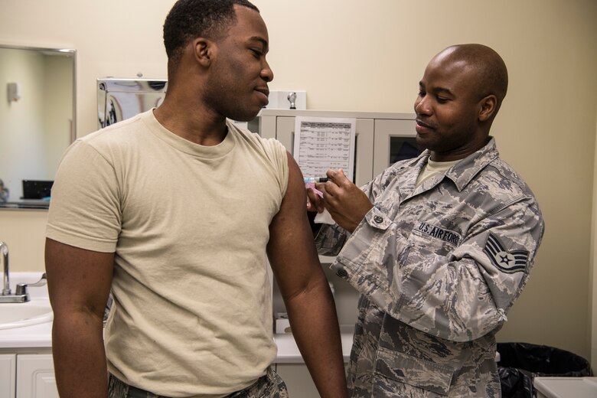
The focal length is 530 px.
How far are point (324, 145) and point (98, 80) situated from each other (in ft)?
3.61

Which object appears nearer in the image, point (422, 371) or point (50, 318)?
point (422, 371)

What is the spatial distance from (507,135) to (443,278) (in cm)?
166

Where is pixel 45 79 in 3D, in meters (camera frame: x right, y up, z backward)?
(-1.19, 0.56, -2.50)

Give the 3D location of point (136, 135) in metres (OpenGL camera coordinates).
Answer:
(-0.33, 0.13, -1.10)

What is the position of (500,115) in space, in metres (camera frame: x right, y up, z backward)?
(1.01, 0.42, -2.66)

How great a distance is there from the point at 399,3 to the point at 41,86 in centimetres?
177

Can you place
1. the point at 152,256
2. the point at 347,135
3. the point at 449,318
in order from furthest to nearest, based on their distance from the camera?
the point at 347,135
the point at 449,318
the point at 152,256

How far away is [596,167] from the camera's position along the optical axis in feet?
8.76

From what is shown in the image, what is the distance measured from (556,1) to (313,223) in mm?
1948

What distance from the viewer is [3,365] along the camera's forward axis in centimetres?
204

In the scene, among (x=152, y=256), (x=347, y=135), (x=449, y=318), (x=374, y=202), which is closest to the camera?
(x=152, y=256)

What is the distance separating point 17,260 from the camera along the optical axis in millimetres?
2535

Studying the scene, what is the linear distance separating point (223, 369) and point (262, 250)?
10.6 inches

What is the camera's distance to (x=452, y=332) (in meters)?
1.25

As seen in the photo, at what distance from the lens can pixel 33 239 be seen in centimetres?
254

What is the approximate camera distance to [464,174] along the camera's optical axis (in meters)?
1.42

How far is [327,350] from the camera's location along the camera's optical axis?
1.33m

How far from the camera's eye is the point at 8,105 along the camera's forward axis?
8.18 feet

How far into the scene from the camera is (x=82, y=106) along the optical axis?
8.26 feet

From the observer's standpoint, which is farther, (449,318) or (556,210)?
(556,210)

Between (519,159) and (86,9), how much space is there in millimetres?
2220
